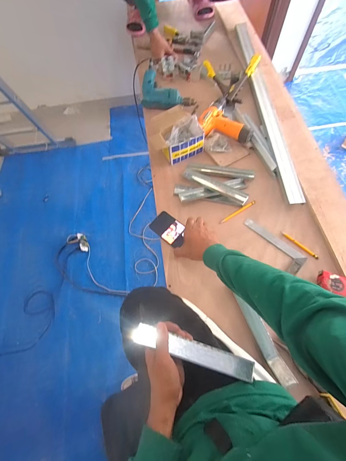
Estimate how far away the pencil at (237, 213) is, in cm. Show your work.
Edge pixels: (220, 223), (254, 201)
Actual size across the view ≈ 12.7 cm
Apparent size = √((254 − 220)² + (223 − 201)²) = 40 px
Focal length ≈ 230 px
Depth = focal length × actual size ÷ apparent size = 230 × 12.7 ÷ 40 = 73.0 cm
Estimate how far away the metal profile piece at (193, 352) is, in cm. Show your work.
Edge pixels: (132, 331), (254, 373)
Actual size across the view ≈ 24.5 cm
Apparent size = √((254 − 132)² + (373 − 331)²) = 129 px
Depth = focal length × actual size ÷ apparent size = 230 × 24.5 ÷ 129 = 43.7 cm
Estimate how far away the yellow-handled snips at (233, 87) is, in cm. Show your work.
Edge pixels: (203, 61), (259, 61)
Actual size across the view ≈ 22.5 cm
Apparent size = 259 − 203 = 56 px
Depth = focal length × actual size ÷ apparent size = 230 × 22.5 ÷ 56 = 92.4 cm
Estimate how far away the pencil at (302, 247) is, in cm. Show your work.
Edge pixels: (282, 232), (318, 259)
Actual size across the view ≈ 13.0 cm
Apparent size = √((318 − 282)² + (259 − 232)²) = 45 px
Depth = focal length × actual size ÷ apparent size = 230 × 13.0 ÷ 45 = 66.4 cm
